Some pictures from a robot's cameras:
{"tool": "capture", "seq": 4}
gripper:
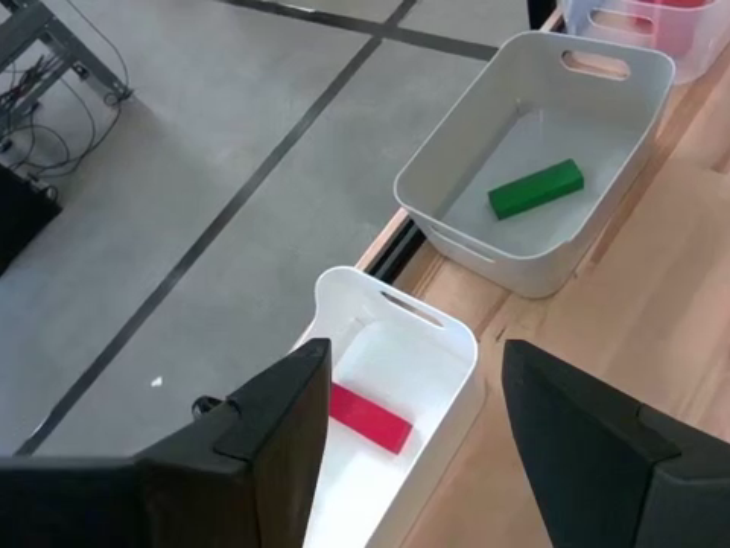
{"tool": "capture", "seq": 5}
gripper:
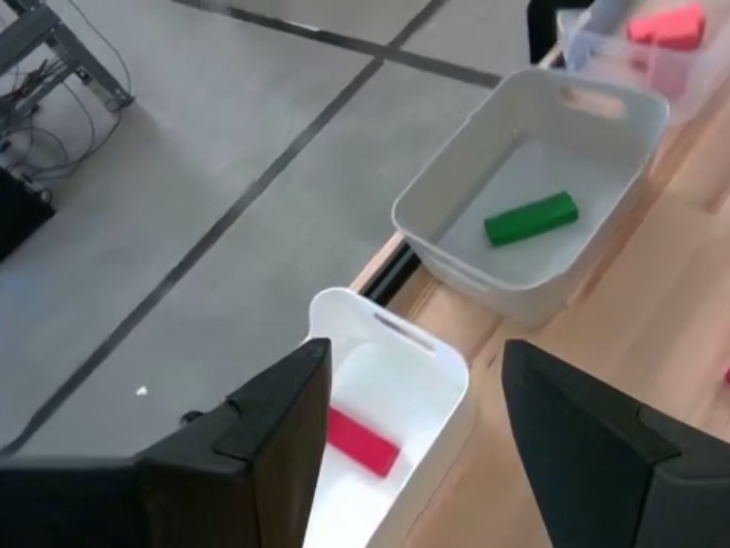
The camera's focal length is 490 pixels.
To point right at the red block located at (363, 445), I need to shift 0.024 metres left and 0.191 metres down.
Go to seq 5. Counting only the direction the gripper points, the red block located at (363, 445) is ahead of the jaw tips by 0.212 metres.
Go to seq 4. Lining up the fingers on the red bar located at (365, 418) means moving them 0.022 metres left and 0.174 metres down.
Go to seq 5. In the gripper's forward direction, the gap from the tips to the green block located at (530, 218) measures 0.319 metres.
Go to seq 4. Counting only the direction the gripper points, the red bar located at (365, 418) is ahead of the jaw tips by 0.223 metres.
